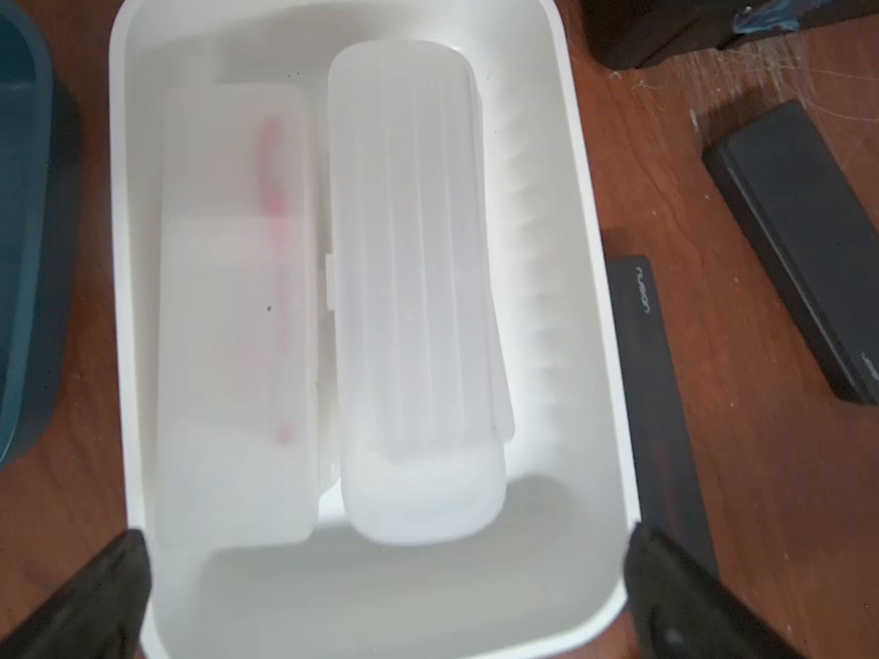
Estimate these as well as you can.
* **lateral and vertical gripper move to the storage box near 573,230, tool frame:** right 0.101 m, then down 0.027 m
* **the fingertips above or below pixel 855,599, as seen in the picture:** above
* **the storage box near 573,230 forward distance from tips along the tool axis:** 0.193 m
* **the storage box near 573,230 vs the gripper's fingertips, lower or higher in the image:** higher
